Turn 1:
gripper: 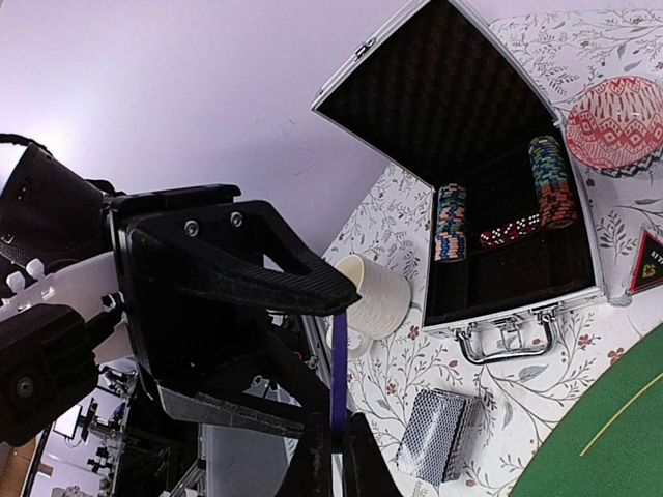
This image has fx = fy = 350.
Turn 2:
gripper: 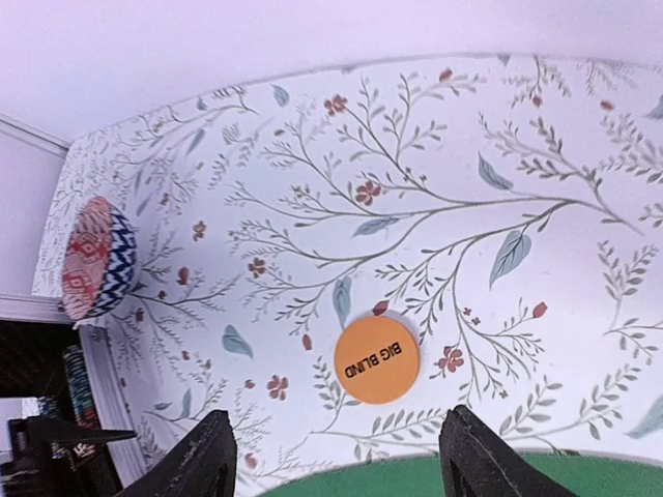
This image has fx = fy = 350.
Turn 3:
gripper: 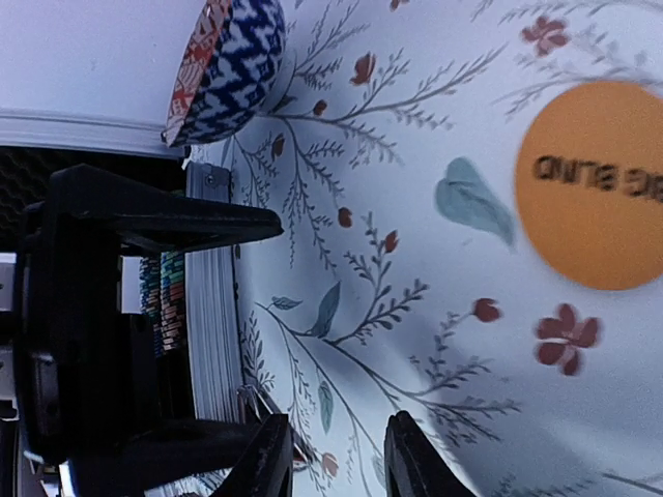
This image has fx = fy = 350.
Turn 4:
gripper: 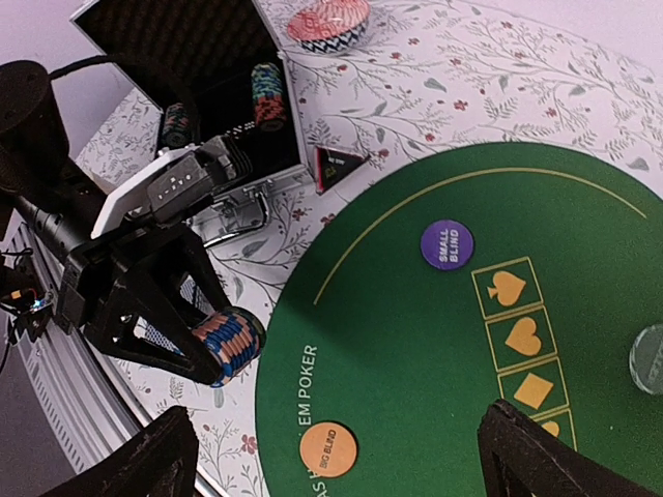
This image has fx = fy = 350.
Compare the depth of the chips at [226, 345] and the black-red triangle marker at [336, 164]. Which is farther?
the black-red triangle marker
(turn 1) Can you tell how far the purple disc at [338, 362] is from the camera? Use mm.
88mm
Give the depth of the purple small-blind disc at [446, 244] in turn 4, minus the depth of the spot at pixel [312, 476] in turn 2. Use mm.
118mm
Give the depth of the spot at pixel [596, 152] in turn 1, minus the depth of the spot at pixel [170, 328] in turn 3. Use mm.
74mm
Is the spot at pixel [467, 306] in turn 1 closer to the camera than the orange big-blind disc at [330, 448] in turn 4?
nope
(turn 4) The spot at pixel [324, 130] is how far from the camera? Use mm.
397mm
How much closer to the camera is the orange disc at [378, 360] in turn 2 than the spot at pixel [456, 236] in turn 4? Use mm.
119mm
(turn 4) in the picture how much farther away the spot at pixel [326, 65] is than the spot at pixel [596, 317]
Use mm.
206mm
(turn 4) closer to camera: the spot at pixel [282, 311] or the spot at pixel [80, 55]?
the spot at pixel [282, 311]
